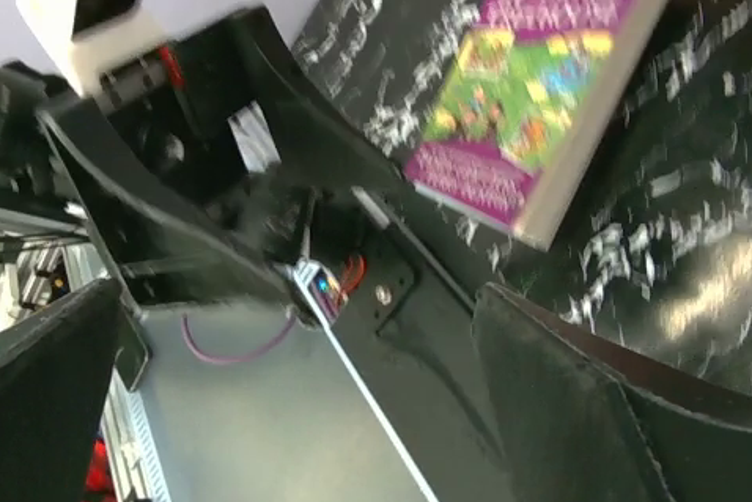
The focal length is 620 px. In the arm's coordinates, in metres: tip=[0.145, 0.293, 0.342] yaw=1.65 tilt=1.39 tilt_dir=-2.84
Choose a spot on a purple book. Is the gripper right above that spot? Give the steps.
Purple book: pixel (537, 77)
Where the gripper would land: (748, 401)
Gap right in the image ≈ -0.058 m
Gap up in the image ≈ 0.228 m
Image right, in the arm's axes = (cos(yaw), sin(yaw)) = (cos(1.65), sin(1.65)) = (-0.079, 0.997)
Image up, in the arm's axes = (-sin(yaw), cos(yaw)) = (-0.997, -0.079)
Move = gap right · image right + gap up · image up = -0.058 · (-0.079, 0.997) + 0.228 · (-0.997, -0.079) = (-0.223, -0.076) m
Target = tip + move = (0.145, 0.293) + (-0.223, -0.076) = (-0.078, 0.217) m
Length of the move = √((-0.223)² + (-0.076)²) = 0.236 m
Lined up (within 0.02 m)? 0.236 ≥ 0.02, so no
